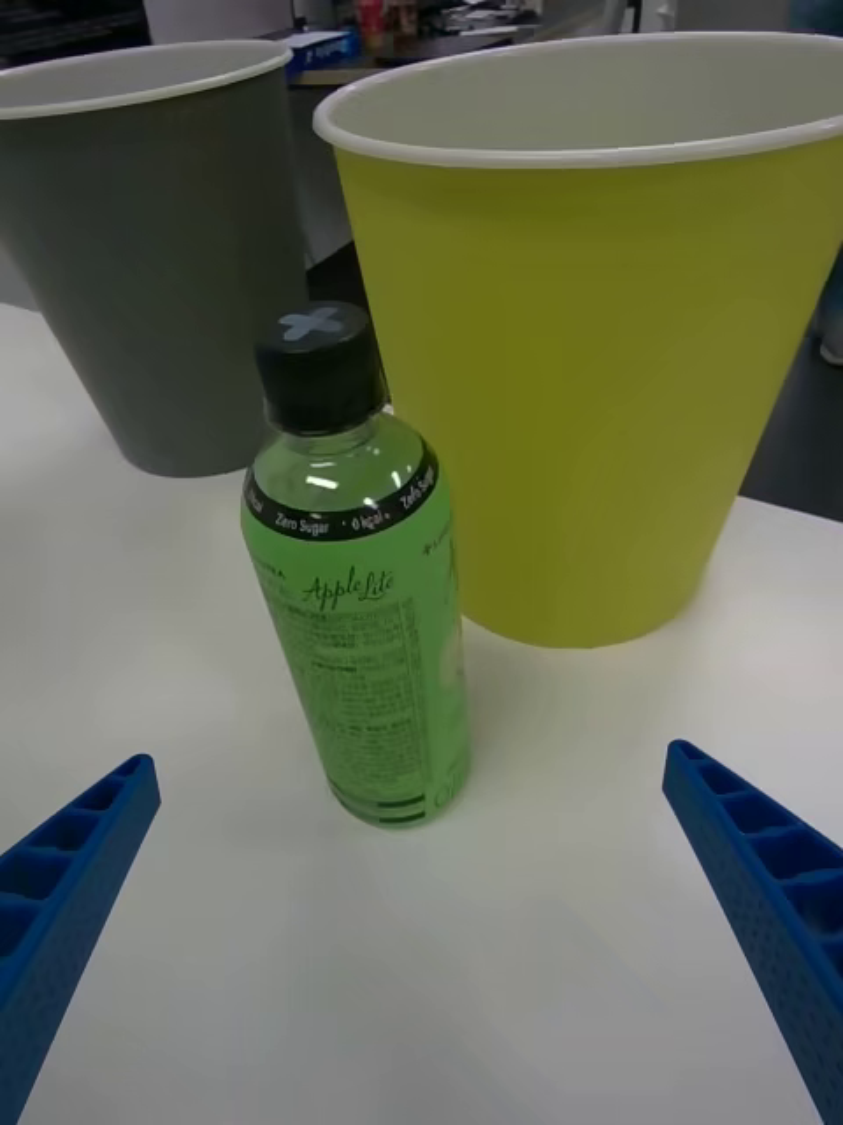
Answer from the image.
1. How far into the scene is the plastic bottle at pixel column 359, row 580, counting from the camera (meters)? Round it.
0.19 m
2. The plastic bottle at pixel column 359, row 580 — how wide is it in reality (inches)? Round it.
2 in
